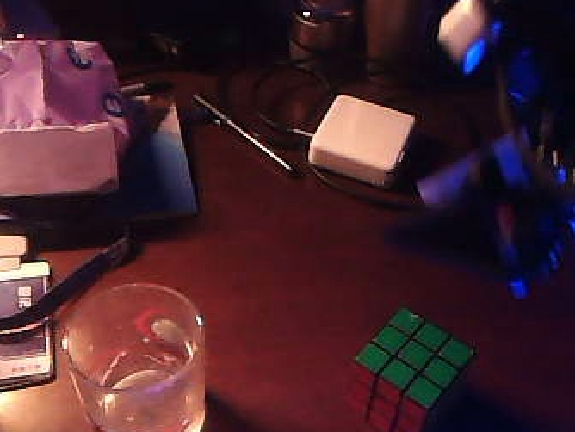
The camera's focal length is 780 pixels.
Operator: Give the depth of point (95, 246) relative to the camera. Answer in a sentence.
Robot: The distance between the camera and point (95, 246) comes out to 62.4 centimetres.
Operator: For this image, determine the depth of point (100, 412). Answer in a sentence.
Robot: Along the camera's viewing axis, point (100, 412) is 45.7 centimetres out.
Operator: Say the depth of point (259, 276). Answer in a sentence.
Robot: The estimated depth of point (259, 276) from the camera is 61.0 centimetres.
